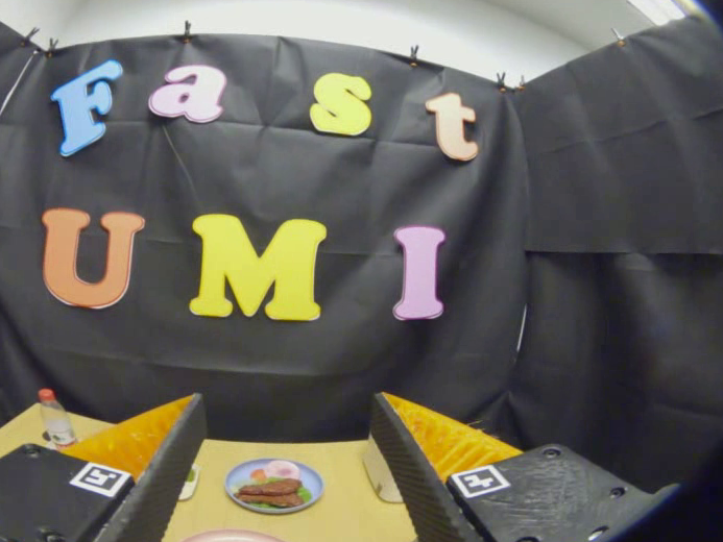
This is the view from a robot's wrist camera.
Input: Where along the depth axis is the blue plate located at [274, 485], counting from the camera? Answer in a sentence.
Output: The picture puts the blue plate located at [274, 485] at a depth of 52.8 cm.
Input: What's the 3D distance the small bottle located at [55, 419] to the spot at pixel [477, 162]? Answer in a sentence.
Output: Going straight from the small bottle located at [55, 419] to the spot at pixel [477, 162] covers 139.5 cm.
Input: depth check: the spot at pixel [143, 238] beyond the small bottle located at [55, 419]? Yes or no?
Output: Yes.
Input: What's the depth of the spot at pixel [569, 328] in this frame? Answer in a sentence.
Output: In this image, the depth of the spot at pixel [569, 328] is roughly 88.7 cm.
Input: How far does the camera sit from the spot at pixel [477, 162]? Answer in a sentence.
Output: The range from the camera to the spot at pixel [477, 162] is 104.0 cm.
